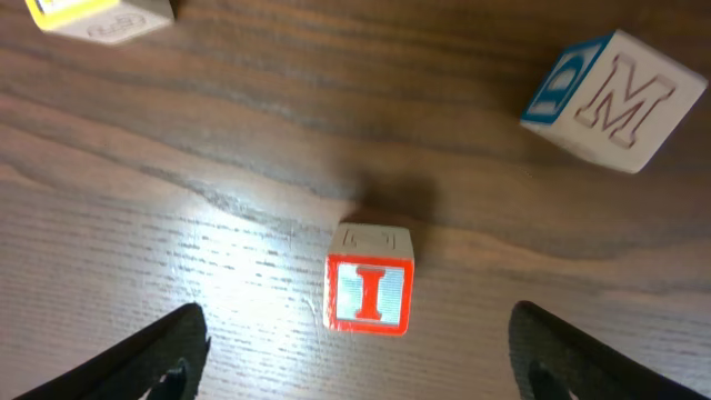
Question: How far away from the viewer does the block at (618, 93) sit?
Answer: 4.0 inches

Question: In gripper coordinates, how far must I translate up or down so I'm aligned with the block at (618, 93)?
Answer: 2.2 inches up

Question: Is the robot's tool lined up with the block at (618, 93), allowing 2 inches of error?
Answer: No

